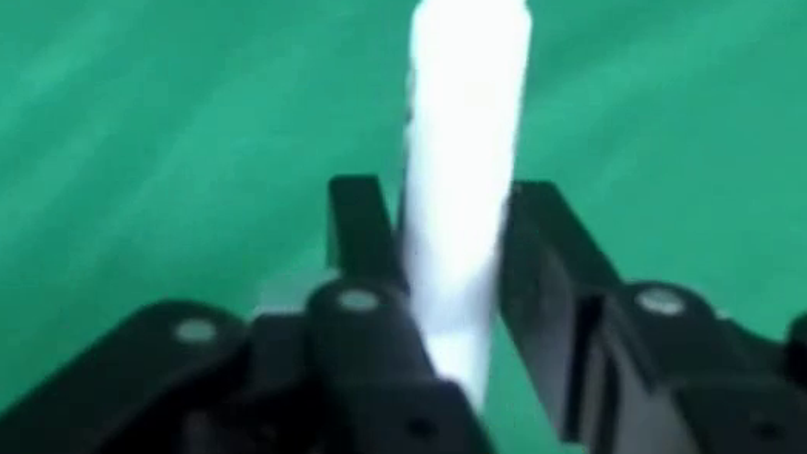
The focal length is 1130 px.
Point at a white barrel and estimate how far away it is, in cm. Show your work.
Position in the image: (466, 121)
Edge pixels: (406, 174), (511, 185)
Size in pixels = √((511 - 406)² + (185 - 174)²) = 106 px
Actual size ≈ 1.4 cm
Depth = focal length · actual size / size in pixels = 1130 · 1.4 / 106 = 14.9 cm
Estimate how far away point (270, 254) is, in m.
0.287
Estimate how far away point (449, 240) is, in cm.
15.6
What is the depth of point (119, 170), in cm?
29.1
